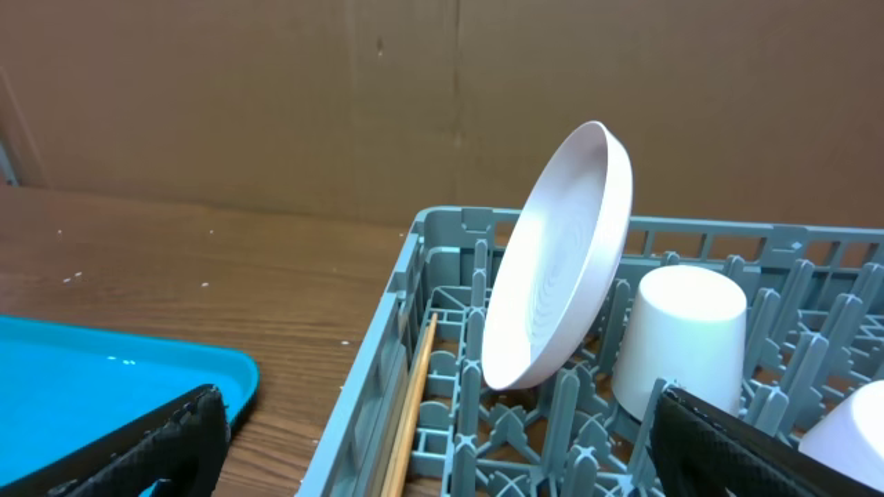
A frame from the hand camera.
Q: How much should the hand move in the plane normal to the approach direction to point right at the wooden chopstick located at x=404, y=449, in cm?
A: It's 2.1 centimeters to the left and 14.6 centimeters down.
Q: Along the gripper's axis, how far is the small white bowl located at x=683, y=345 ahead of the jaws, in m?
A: 0.133 meters in the pointing direction.
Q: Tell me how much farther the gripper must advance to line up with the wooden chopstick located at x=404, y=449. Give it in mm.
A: It's 117 millimeters.
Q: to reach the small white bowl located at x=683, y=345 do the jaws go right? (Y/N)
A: Y
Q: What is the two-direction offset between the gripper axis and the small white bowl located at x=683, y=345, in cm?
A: Aligning the claw with the small white bowl located at x=683, y=345 in the gripper's own frame takes 13.7 centimeters to the right and 8.3 centimeters down.
